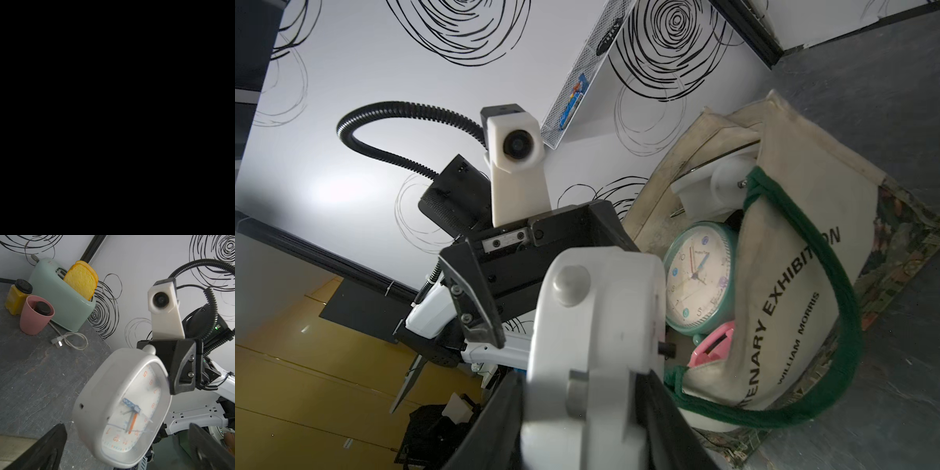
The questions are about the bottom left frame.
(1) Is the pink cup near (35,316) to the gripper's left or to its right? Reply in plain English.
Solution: To bring the tool in line with the pink cup near (35,316), nudge it left.
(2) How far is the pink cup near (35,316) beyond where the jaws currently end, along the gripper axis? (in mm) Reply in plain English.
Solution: The gripper's remaining advance to be level with the pink cup near (35,316) is 328 millimeters.
